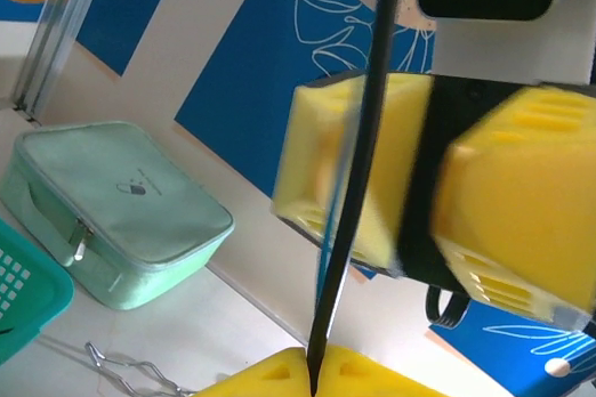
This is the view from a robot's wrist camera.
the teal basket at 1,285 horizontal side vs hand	left
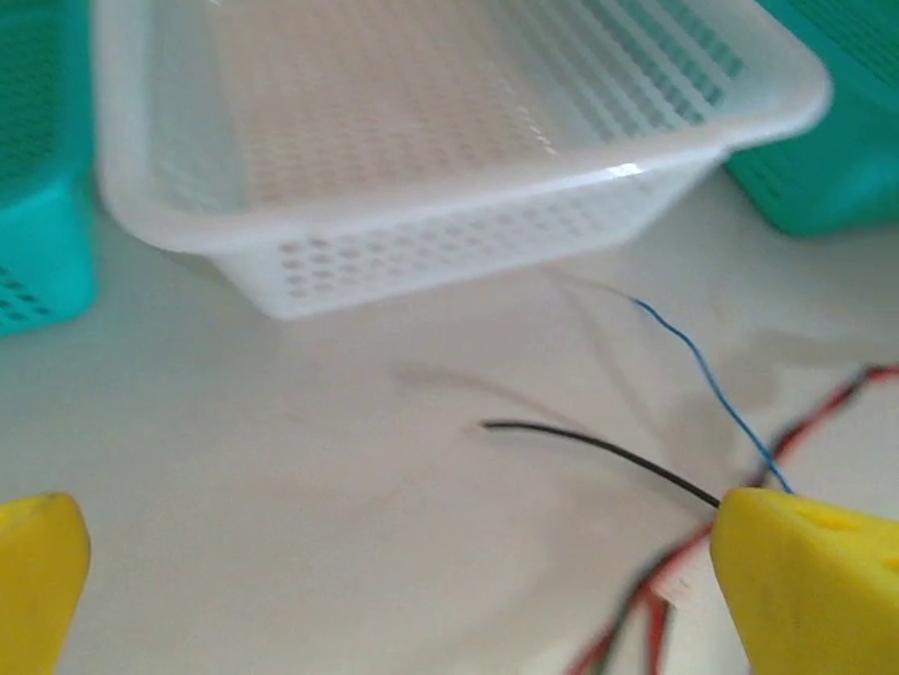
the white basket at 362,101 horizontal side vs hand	left
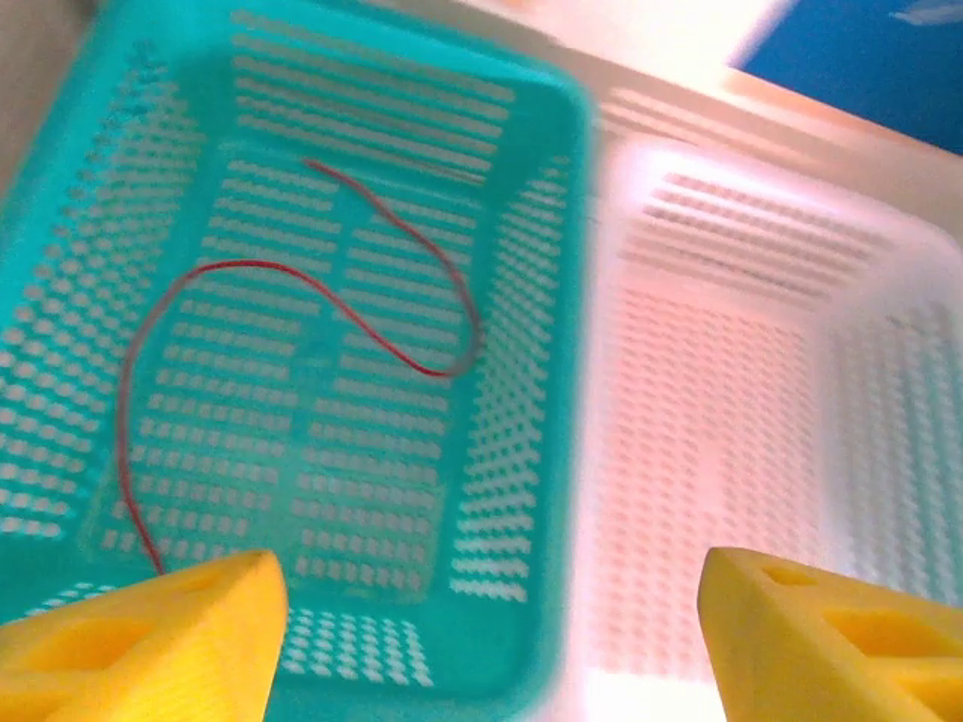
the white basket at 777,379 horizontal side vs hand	right
